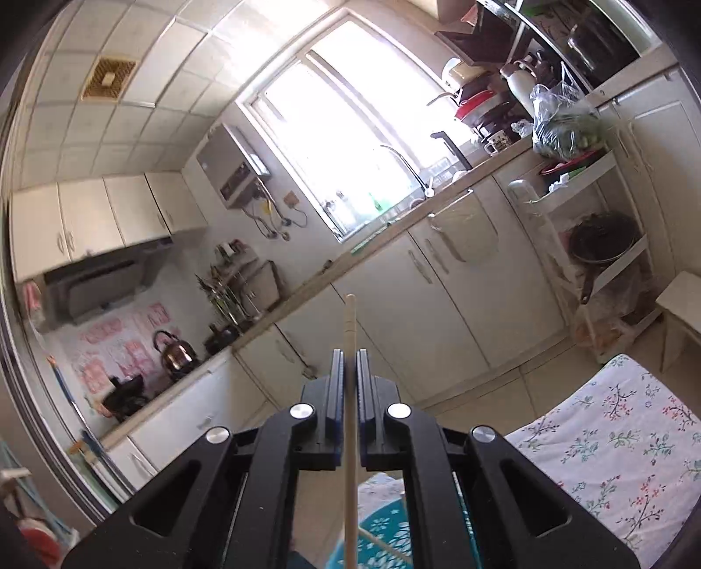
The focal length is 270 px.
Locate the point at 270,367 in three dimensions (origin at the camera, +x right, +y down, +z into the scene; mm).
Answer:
(-418, 390, 1325)

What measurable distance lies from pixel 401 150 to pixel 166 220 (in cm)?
160.5

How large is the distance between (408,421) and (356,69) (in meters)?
1.909

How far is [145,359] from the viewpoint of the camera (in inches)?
51.96

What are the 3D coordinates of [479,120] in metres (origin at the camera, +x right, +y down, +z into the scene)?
(0.576, -0.775, 0.922)

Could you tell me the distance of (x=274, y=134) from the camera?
1564 millimetres

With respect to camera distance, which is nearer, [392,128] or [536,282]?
[536,282]

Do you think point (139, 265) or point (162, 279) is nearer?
point (139, 265)

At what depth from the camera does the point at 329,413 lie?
8.0cm

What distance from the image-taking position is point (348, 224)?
1.588 metres

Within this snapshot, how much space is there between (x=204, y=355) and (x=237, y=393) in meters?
0.484

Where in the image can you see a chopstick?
(350, 324)

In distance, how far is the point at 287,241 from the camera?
1674mm

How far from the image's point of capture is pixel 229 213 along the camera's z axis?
68.47 inches

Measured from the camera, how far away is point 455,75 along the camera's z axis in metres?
0.891

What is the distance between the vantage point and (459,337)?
977mm

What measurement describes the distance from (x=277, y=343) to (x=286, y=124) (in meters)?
1.410
